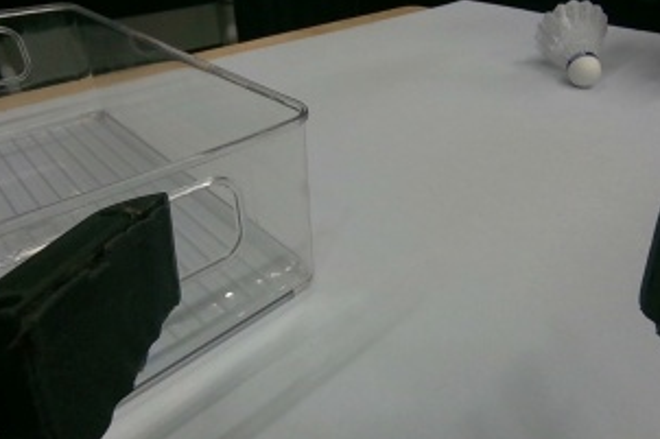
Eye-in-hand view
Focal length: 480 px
Input: How much is the width of the shuttlecock? Measure in cm. A rough figure will do.
Output: 6
Input: Please tell me the depth of the shuttlecock as seen from the camera. Measure in cm. A rough figure will do.
Output: 41
